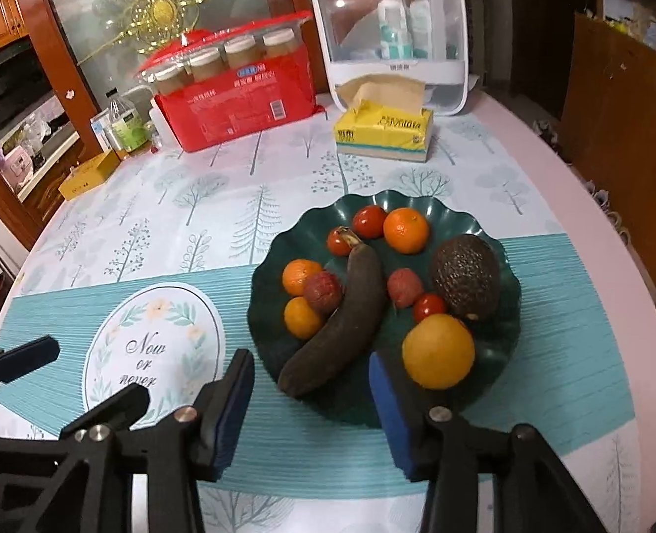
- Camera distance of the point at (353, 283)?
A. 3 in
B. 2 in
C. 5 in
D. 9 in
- D
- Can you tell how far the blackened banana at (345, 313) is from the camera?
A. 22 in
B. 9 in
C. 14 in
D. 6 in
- B
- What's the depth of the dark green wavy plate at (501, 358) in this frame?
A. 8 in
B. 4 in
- A
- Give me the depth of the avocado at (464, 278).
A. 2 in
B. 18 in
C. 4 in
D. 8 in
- D
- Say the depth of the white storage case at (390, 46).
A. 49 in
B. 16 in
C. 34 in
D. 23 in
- B
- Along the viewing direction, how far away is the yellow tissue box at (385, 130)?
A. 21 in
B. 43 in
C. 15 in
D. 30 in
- C
